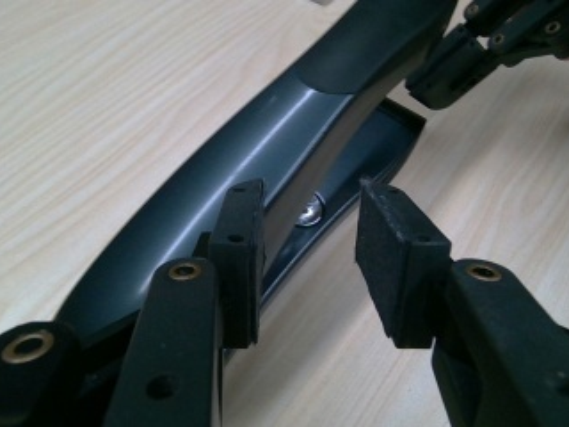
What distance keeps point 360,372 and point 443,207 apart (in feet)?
0.331

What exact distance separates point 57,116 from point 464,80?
0.244 metres

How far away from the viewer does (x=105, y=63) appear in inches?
10.78

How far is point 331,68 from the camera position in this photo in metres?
0.135

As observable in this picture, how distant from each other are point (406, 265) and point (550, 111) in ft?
0.787

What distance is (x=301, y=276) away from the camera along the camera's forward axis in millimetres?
192

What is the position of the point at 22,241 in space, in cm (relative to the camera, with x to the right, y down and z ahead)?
(-13.8, 1.5, 20.2)

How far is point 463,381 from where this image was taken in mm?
69

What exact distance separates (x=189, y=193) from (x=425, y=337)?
0.079m

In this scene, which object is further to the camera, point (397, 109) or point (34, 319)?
point (397, 109)

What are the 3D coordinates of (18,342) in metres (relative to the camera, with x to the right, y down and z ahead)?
(-0.041, 0.020, 0.060)

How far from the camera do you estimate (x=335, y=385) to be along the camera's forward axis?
167 millimetres

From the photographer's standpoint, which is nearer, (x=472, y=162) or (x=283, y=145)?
(x=283, y=145)

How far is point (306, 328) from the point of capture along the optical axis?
0.179 metres

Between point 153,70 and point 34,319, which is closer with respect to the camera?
point 34,319

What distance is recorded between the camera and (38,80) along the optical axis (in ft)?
0.868

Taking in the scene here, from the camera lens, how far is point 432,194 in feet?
0.709

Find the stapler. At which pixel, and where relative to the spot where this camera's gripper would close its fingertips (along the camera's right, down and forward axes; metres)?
(265, 143), offset (-0.017, -0.025, 0.016)
